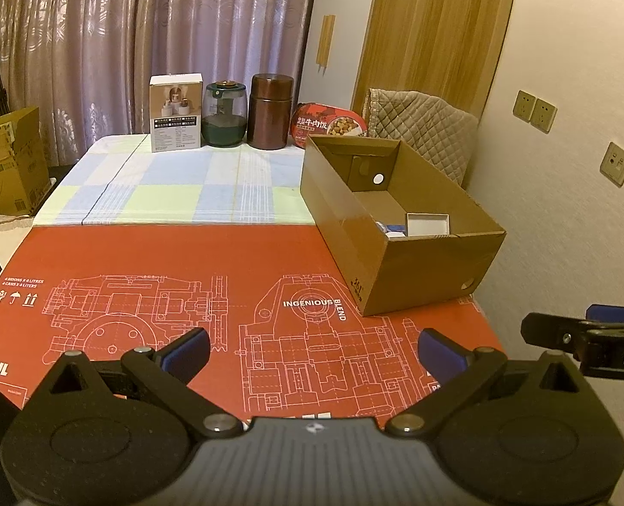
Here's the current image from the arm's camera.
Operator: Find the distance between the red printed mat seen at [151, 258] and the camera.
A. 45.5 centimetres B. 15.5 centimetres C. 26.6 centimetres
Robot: A
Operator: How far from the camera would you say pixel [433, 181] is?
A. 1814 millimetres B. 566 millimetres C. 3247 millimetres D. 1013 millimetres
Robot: B
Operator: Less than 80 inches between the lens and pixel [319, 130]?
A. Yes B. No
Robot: A
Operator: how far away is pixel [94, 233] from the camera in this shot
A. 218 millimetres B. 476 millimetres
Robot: B
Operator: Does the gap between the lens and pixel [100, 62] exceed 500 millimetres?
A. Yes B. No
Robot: A
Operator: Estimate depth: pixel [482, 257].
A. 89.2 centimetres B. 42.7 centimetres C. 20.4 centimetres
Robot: B
